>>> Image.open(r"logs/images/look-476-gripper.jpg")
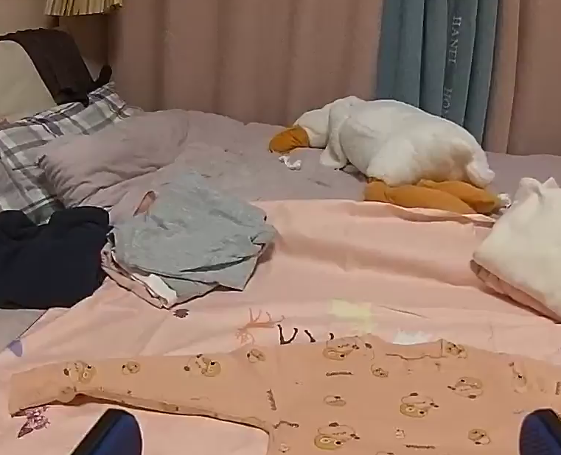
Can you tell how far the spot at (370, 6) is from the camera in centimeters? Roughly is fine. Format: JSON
{"estimate_cm": 134}
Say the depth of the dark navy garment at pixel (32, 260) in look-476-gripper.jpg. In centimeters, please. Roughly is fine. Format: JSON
{"estimate_cm": 68}
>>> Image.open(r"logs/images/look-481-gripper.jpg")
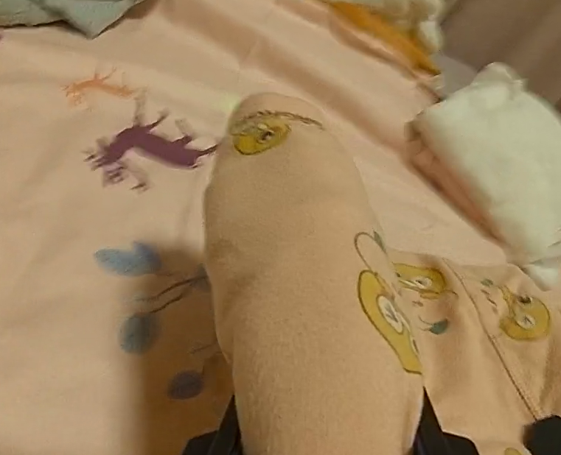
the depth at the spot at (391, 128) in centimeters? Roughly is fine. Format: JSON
{"estimate_cm": 57}
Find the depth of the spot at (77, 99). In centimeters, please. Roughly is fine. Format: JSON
{"estimate_cm": 31}
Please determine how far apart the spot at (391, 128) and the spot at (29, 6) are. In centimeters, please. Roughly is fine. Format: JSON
{"estimate_cm": 45}
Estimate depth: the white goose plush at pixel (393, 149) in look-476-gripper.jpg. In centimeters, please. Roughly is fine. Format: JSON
{"estimate_cm": 97}
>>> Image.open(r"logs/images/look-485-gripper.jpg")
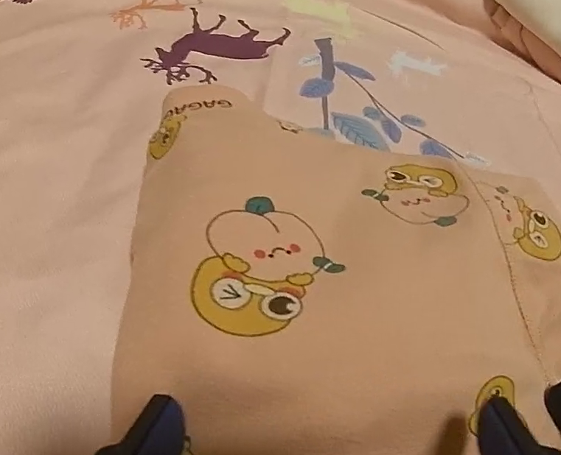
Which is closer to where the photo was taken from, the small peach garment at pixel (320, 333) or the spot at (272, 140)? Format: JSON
{"estimate": "small peach garment at pixel (320, 333)"}
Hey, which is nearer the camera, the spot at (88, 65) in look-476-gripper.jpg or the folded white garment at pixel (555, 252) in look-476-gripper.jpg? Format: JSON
{"estimate": "folded white garment at pixel (555, 252) in look-476-gripper.jpg"}
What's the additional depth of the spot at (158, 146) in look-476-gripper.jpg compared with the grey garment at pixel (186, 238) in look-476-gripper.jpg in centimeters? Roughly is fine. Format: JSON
{"estimate_cm": 40}
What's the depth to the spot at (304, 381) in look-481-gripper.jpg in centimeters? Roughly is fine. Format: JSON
{"estimate_cm": 9}
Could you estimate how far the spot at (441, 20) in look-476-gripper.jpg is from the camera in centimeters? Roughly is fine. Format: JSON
{"estimate_cm": 128}
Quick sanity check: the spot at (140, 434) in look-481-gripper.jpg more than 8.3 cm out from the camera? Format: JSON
{"estimate": true}
